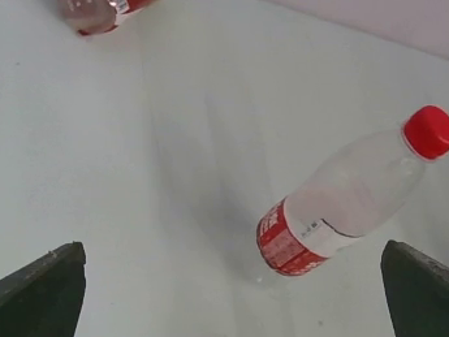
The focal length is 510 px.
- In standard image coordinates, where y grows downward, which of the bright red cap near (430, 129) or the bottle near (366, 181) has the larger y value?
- The bottle
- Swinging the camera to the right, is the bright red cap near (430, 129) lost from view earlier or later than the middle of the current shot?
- Later
